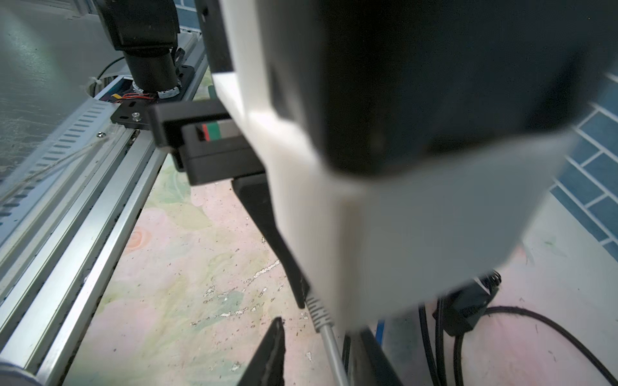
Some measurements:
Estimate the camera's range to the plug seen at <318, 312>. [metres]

~0.114 metres

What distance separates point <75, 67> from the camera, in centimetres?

~38.2 centimetres

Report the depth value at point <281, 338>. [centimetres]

~8.1 centimetres

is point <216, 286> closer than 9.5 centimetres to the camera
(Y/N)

N

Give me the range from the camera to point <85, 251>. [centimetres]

~21.5 centimetres

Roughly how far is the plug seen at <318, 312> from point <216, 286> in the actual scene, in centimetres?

~14.6 centimetres

